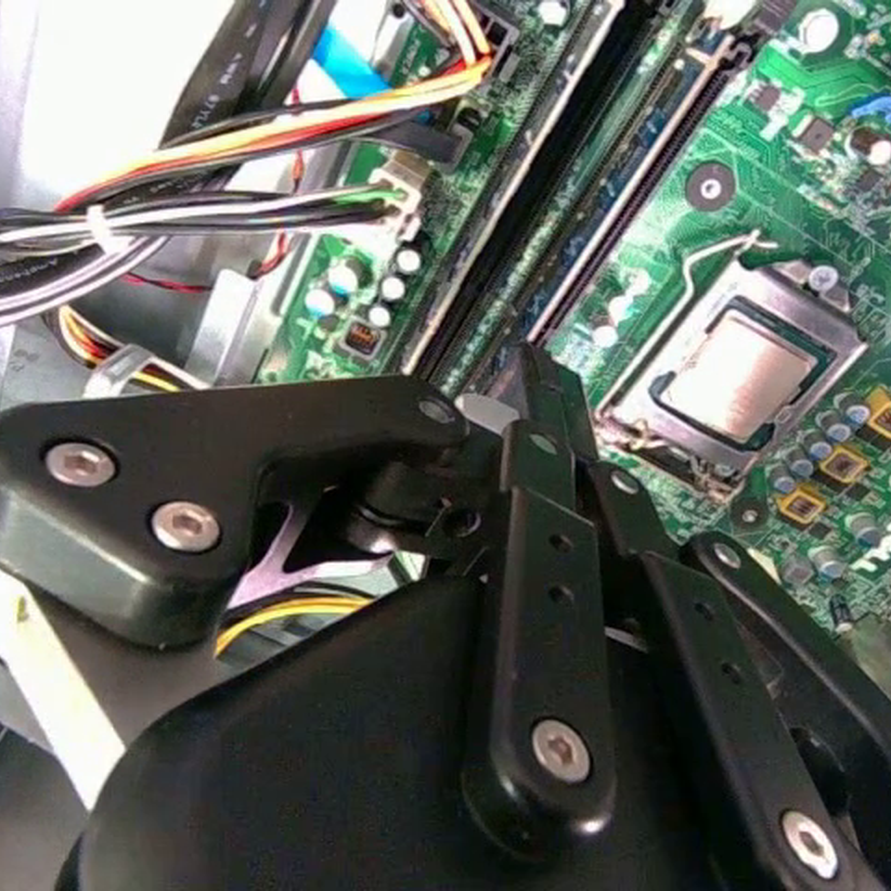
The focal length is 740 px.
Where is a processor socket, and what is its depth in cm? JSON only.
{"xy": [730, 379], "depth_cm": 20.3}
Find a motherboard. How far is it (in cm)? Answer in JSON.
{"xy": [795, 245], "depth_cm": 18.7}
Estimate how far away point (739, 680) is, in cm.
8.4
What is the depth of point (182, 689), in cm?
7.0
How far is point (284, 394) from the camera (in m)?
0.100
